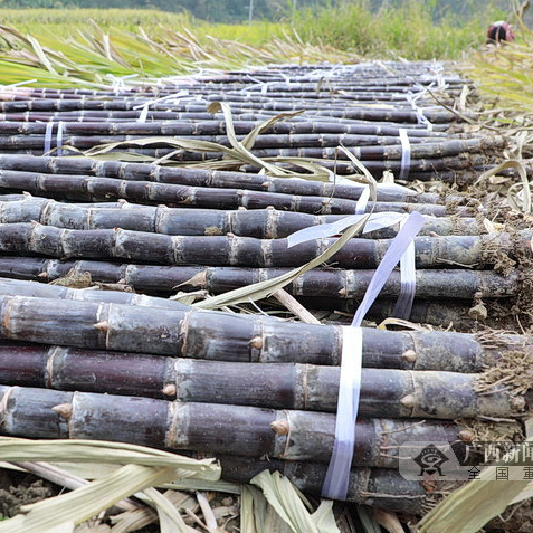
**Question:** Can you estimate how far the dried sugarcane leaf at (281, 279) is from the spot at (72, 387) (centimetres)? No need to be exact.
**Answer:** It comes to 24cm.

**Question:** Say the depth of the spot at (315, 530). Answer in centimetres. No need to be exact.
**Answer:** Roughly 55cm from the viewpoint.

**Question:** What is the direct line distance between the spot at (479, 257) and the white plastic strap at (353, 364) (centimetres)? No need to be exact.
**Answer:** Around 25cm, point to point.

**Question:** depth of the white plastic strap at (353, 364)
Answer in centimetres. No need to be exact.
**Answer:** Somewhere near 58cm.

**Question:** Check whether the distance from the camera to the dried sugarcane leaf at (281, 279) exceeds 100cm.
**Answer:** no

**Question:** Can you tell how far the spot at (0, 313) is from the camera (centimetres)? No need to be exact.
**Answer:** It's roughly 61cm from the lens.

